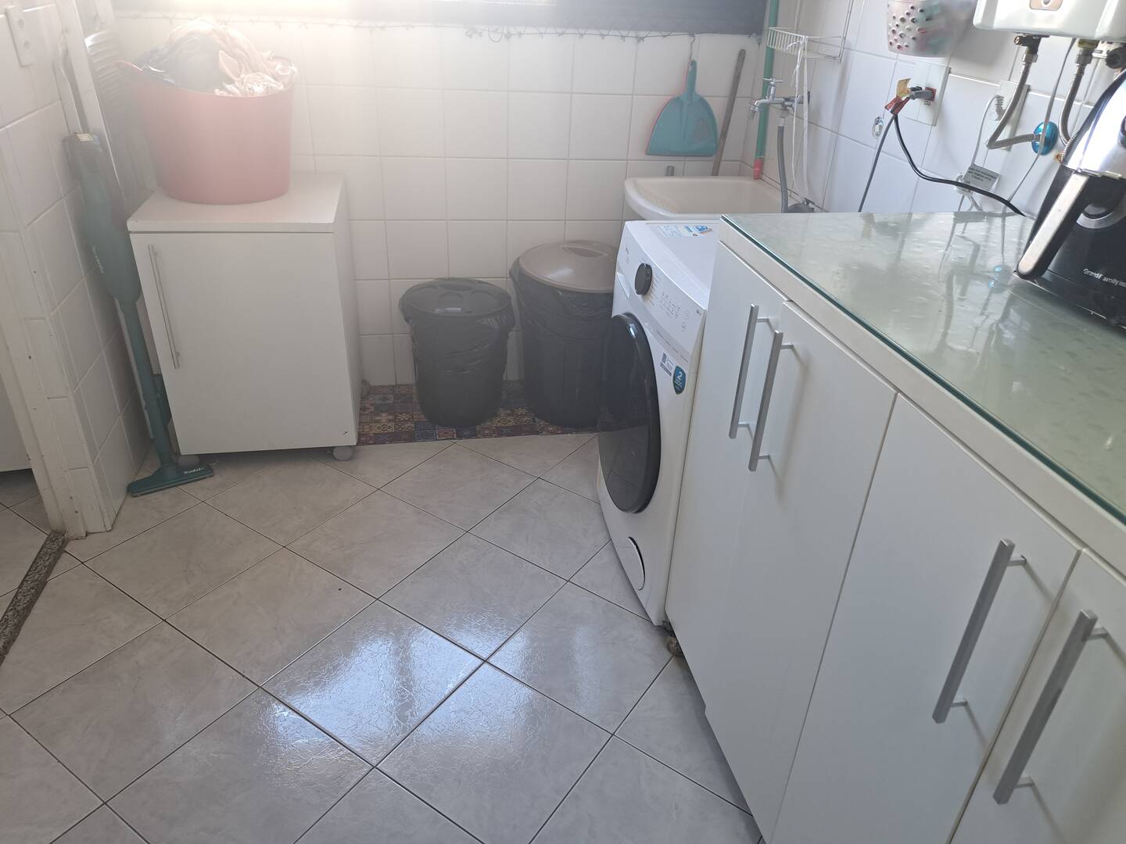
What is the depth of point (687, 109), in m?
2.537
